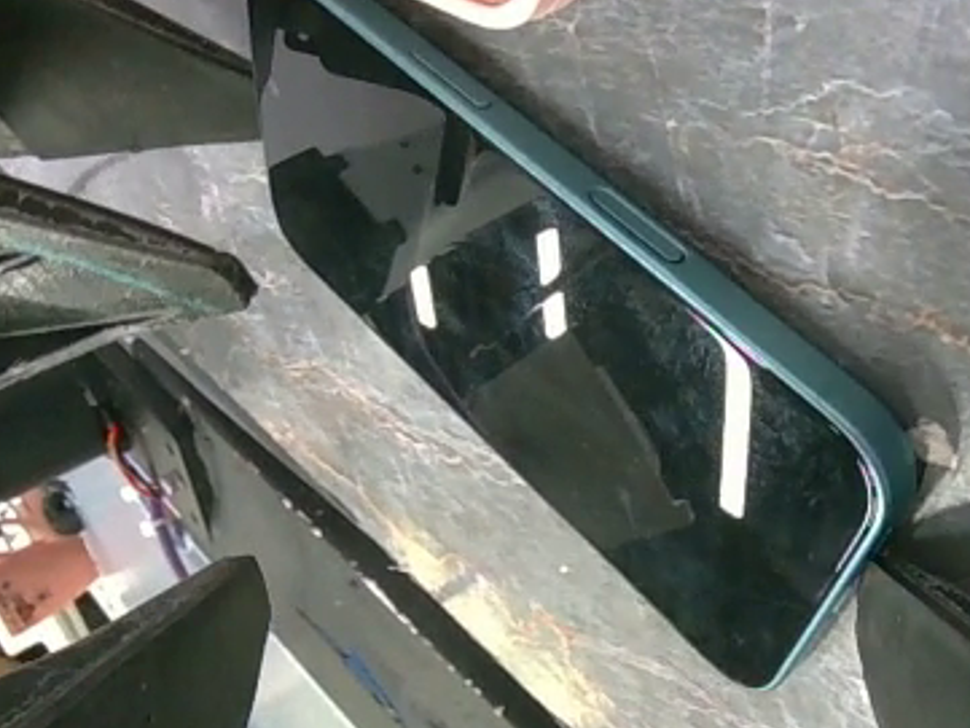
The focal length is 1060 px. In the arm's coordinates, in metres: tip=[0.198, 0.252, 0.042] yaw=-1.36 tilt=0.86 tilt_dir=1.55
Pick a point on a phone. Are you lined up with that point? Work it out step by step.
Phone: pixel (697, 439)
Going straight down, the gripper lands at: (690, 496)
Offset right in the picture ~ 0.000 m
Offset up in the picture ~ 0.011 m
Picture right, in the arm's axes = (cos(yaw), sin(yaw)) = (cos(-1.36), sin(-1.36)) = (0.209, -0.978)
Picture up, in the arm's axes = (-sin(yaw), cos(yaw)) = (0.978, 0.209)
Move = offset right * picture right + offset up * picture up = 0.000 * (0.209, -0.978) + 0.011 * (0.978, 0.209) = (0.011, 0.002) m
Target = tip + move = (0.198, 0.252) + (0.011, 0.002) = (0.209, 0.254) m
Length of the move = sqrt(0.011**2 + 0.002**2) = 0.011 m
Lined up (within 0.02 m)? 0.011 < 0.02, so yes
